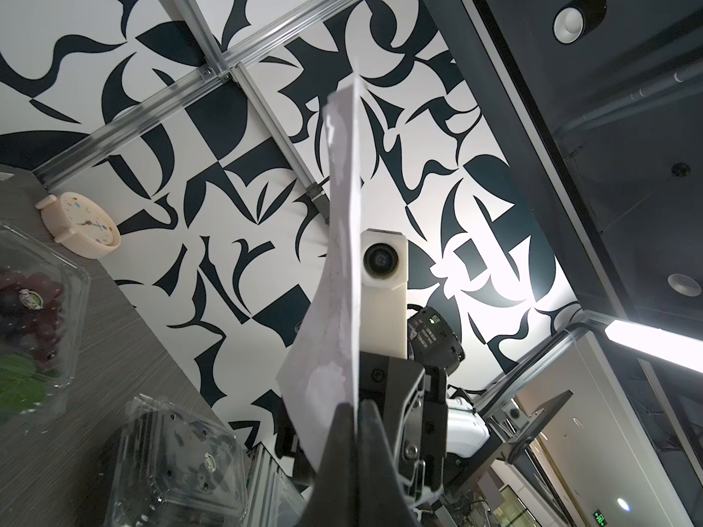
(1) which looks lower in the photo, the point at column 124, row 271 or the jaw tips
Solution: The jaw tips
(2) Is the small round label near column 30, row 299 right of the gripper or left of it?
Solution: Left
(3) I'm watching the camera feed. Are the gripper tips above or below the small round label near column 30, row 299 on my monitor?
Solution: Below
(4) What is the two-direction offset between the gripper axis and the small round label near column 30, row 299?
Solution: Left by 34.8 centimeters and down by 9.8 centimeters
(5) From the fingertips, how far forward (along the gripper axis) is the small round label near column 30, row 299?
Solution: 20.3 centimeters
